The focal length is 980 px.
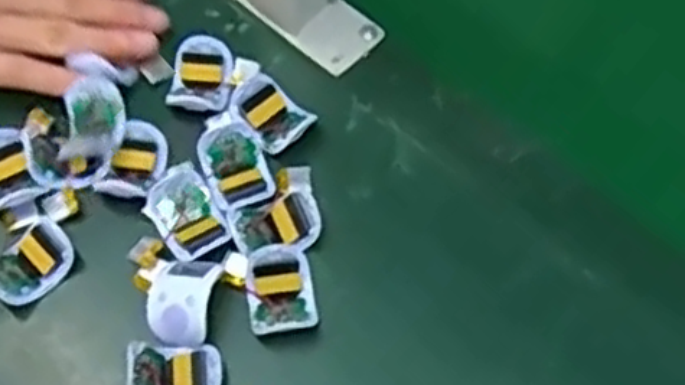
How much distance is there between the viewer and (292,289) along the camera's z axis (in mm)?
461

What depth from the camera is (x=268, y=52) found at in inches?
20.76

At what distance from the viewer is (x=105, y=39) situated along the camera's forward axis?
0.50 meters

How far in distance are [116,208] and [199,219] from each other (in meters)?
0.05

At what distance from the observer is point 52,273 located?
1.521ft

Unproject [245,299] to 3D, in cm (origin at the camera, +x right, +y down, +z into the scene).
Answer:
(-4.6, 5.1, 46.2)

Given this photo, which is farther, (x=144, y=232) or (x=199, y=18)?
(x=199, y=18)

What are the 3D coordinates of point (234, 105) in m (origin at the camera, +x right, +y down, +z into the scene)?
(-0.055, -0.044, 0.498)

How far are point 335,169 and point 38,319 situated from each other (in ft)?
0.53

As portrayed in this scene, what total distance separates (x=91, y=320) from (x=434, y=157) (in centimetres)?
18.6

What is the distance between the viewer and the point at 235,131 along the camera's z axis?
48.8 centimetres

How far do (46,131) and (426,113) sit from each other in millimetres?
194

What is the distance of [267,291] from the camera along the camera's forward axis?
459 millimetres

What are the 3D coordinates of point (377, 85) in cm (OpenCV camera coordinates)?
(1.8, -5.6, 51.6)

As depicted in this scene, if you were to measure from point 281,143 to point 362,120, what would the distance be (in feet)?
0.15

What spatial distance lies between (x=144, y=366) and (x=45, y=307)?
0.207ft

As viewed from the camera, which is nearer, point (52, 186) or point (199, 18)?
point (52, 186)

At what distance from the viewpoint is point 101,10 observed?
0.51 meters

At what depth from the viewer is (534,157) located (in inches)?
19.71

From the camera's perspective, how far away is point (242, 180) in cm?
48.6

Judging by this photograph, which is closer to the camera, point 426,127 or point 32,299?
point 32,299
